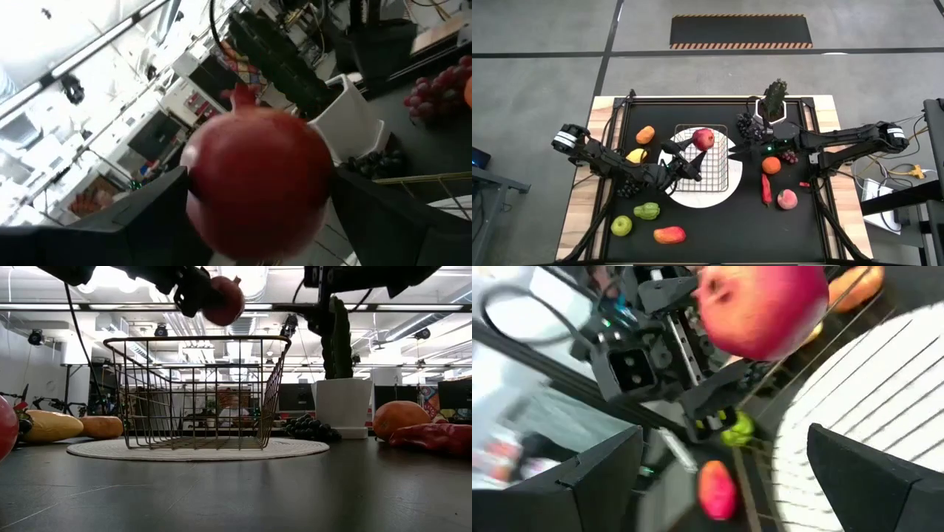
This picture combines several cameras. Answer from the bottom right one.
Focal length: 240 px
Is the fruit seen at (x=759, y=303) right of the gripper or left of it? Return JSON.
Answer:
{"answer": "right"}
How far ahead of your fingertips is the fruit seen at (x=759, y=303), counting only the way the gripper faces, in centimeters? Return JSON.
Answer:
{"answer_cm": 5.1}
